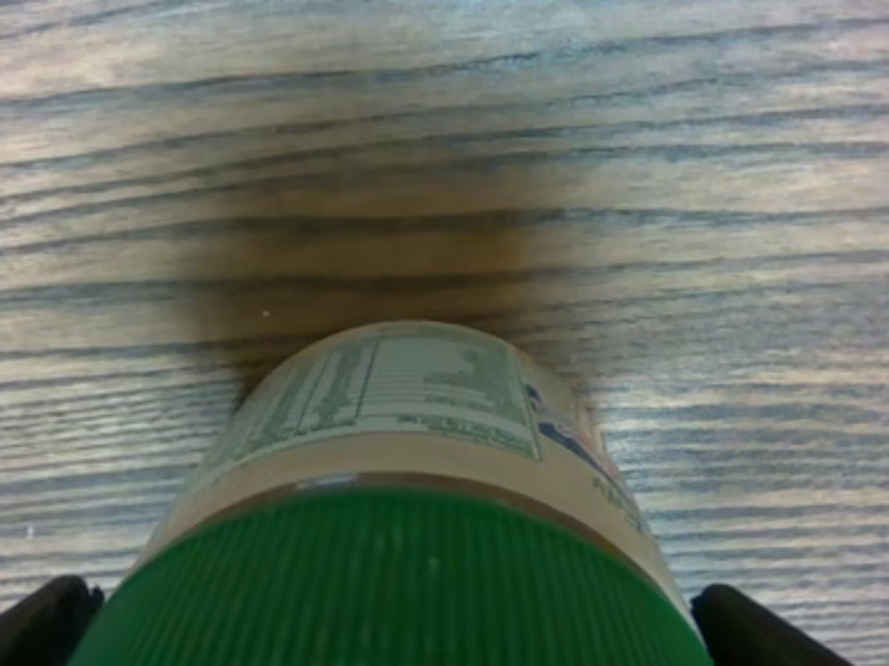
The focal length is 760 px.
Query: Determine how far the end effector tips are from the green-capped jar at [403, 427]. I need it in inches. Use a full sentence.
Result: From the fingertips, the distance to the green-capped jar at [403, 427] comes to 1.1 inches.
